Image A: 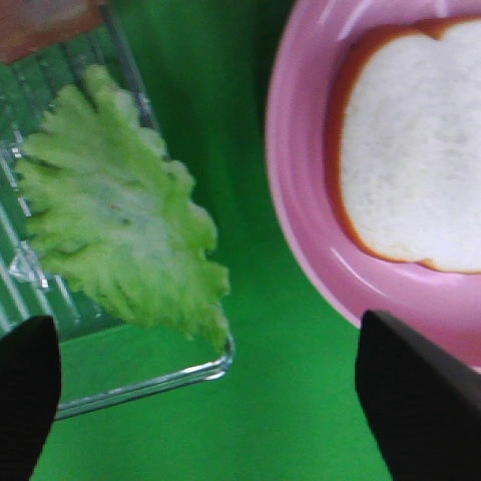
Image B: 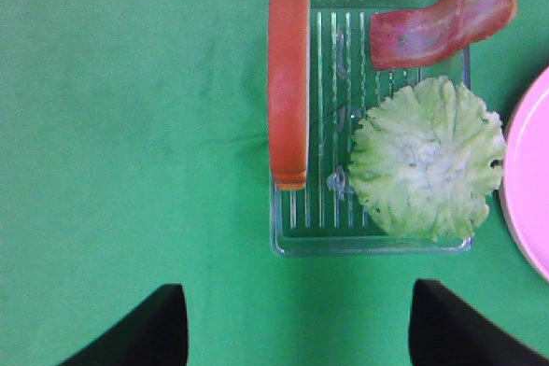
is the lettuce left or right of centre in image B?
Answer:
right
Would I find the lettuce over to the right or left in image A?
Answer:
left
